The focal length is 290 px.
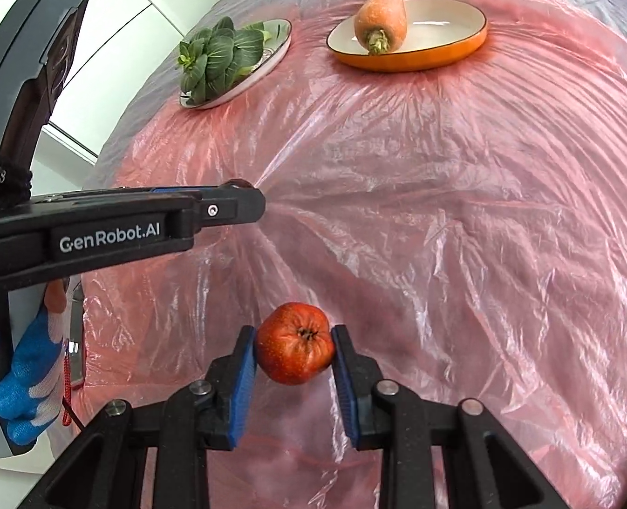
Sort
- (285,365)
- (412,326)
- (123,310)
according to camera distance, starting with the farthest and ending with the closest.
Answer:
(123,310)
(412,326)
(285,365)

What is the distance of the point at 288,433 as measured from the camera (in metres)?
0.131

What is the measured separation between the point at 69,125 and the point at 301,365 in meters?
1.069

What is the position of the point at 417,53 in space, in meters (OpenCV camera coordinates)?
(0.085, -0.158, 0.174)

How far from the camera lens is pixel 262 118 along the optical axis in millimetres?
238

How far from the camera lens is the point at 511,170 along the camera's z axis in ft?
0.411

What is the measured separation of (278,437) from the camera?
131mm

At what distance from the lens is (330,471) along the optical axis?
0.112m

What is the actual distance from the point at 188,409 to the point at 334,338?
60mm

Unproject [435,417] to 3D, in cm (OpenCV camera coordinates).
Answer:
(3.6, 4.6, 6.7)

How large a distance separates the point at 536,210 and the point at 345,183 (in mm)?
113

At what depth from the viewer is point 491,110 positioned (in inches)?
5.67

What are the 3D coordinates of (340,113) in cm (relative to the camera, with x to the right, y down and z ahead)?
(2.2, -10.6, 19.8)

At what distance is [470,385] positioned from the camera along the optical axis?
0.331ft

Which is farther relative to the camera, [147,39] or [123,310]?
[147,39]

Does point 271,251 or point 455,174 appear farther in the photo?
point 271,251

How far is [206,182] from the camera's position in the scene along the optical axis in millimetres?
232

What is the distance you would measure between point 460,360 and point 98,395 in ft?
1.052

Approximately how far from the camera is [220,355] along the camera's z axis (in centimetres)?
16.7

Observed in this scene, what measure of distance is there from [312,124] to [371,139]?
55 millimetres

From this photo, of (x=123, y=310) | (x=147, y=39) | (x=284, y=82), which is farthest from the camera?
(x=147, y=39)

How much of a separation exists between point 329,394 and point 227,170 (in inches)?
7.47

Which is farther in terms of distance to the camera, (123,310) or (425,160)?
(123,310)
